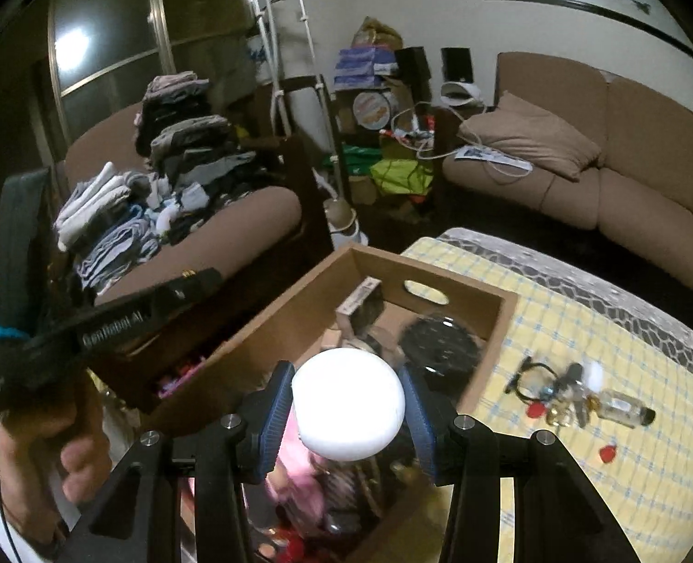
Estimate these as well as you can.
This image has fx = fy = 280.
Seen from the camera, the white round case at (349, 403) lies at a depth of ten centimetres.
The 3D distance between the white round case at (349, 403) and the wooden box at (279, 327) comes to twenty-three centimetres.
The 3D distance between the dark round tin at (438, 348) and the slim carton at (360, 299) comes to fourteen centimetres.
The surface at (197, 356) is farther from the camera than the slim carton at (360, 299) by forty-one centimetres.
The surface at (219, 98) and the surface at (197, 356) sit about one hundred fifty-three centimetres from each other.
For the dark round tin at (438, 348) versus the wooden box at (279, 327), the deeper object is the wooden box.
The z-distance from the camera to the surface at (300, 149) is seventy-eight centimetres.
The range from the camera to the surface at (254, 419) is seven centimetres.
